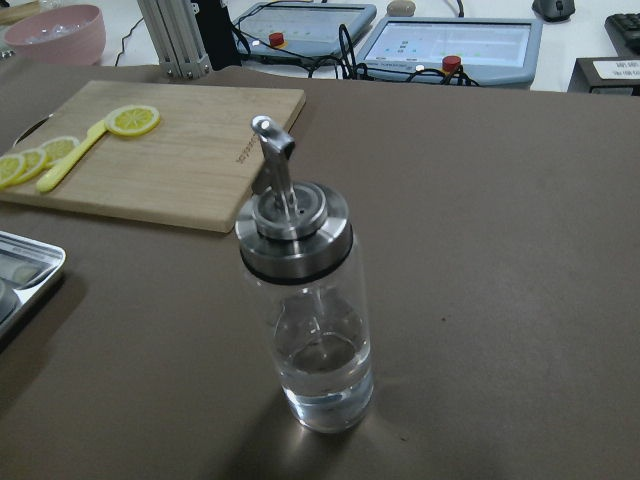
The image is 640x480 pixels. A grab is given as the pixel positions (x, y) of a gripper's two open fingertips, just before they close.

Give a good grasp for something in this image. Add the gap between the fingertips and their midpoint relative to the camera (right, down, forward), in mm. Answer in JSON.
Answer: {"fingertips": [[220, 198], [317, 153]], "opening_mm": 51, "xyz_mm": [-23, -29, 212]}

